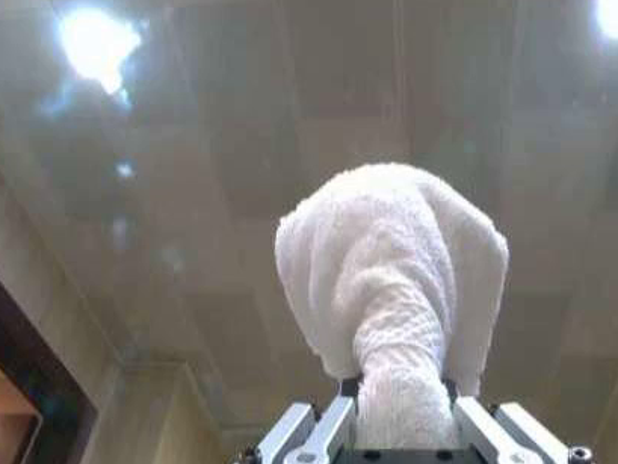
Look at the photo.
The camera depth at pixel 242,8 is 121 cm.
Pixel 242,8 and pixel 165,253 sit about 84 cm from each other.
The picture puts pixel 174,452 at a depth of 221 cm.
Going straight from pixel 83,68 to pixel 580,123 covers 134 cm.
A string stretched from pixel 174,452 to pixel 606,328 would measure 180 cm.
The camera sees pixel 606,328 at a depth of 166 cm.
The camera depth at pixel 580,123 is 121 cm.
Pixel 165,253 lies at roughly 182 cm from the camera.
